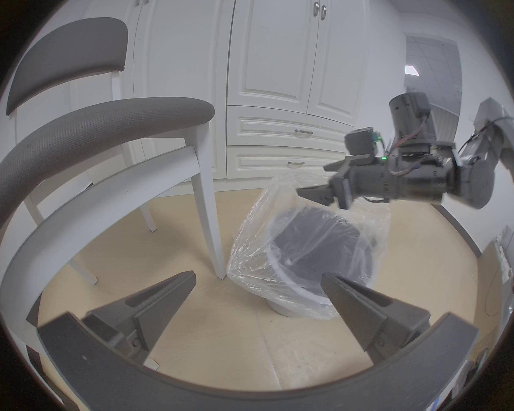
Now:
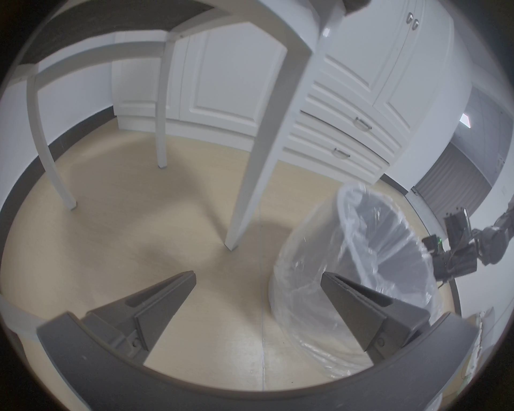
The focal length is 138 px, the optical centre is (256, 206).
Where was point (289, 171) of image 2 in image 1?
[256, 196]
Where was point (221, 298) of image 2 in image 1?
[224, 314]
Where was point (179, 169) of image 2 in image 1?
[167, 228]
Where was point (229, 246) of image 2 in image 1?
[220, 276]
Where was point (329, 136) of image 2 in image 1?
[278, 155]
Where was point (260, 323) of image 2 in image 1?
[257, 325]
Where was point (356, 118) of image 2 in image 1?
[296, 130]
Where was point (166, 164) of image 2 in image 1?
[156, 227]
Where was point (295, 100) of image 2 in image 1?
[207, 197]
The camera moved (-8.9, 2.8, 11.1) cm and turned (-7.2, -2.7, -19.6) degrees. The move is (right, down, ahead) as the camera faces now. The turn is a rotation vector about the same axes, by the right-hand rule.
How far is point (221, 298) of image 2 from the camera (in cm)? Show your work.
Same point in image 1: (224, 314)
Lens distortion: too large to triangulate
Depth by eye ~ 23.8 cm
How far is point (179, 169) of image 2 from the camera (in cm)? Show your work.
Same point in image 1: (167, 228)
Lens distortion: too large to triangulate
Depth by eye ~ 43.8 cm
